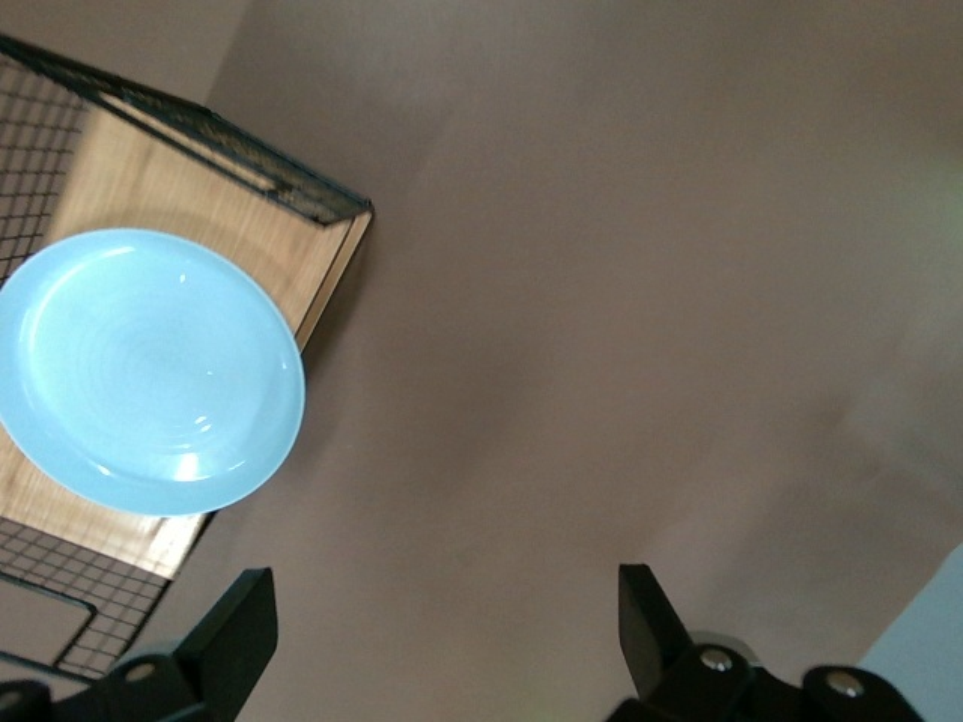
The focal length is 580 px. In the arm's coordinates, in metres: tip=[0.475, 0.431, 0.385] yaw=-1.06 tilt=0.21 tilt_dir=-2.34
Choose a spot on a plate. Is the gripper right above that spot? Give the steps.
Plate: pixel (145, 369)
Spot straight below the gripper: (442, 296)
Offset right in the picture ~ -0.187 m
Offset up in the picture ~ -0.006 m
Picture right, in the arm's axes = (cos(yaw), sin(yaw)) = (cos(-1.06), sin(-1.06)) = (0.489, -0.872)
Picture up, in the arm's axes = (-sin(yaw), cos(yaw)) = (0.872, 0.489)
Move = offset right * picture right + offset up * picture up = -0.187 * (0.489, -0.872) + (-0.006) * (0.872, 0.489) = (-0.097, 0.160) m
Target = tip + move = (0.475, 0.431) + (-0.097, 0.160) = (0.378, 0.591) m
Distance to move = sqrt((-0.097)**2 + 0.160**2) = 0.187 m
Lined up (within 0.02 m)? 0.187 >= 0.02, so no
